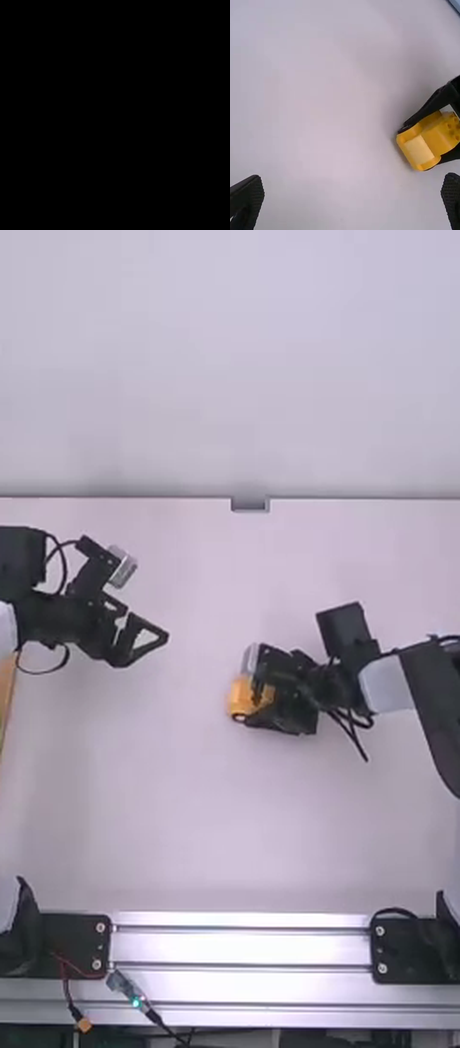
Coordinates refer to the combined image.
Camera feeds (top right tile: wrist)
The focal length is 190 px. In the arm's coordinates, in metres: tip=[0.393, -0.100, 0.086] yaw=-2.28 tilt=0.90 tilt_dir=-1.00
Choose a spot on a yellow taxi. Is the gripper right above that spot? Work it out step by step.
Yellow taxi: pixel (432, 138)
Spot straight below the gripper: (315, 189)
Offset right in the picture ≈ 0.127 m
Offset up in the picture ≈ 0.056 m
Picture right, in the arm's axes = (cos(yaw), sin(yaw)) = (cos(-2.28), sin(-2.28)) = (-0.651, -0.759)
Picture up, in the arm's axes = (-sin(yaw), cos(yaw)) = (0.759, -0.651)
Move = offset right × picture right + offset up × picture up = 0.127 × (-0.651, -0.759) + 0.056 × (0.759, -0.651) = (-0.040, -0.133) m
Target = tip + move = (0.393, -0.100) + (-0.040, -0.133) = (0.353, -0.233) m
Distance to move = √((-0.040)² + (-0.133)²) = 0.139 m
Lined up (within 0.02 m)? 0.139 ≥ 0.02, so no
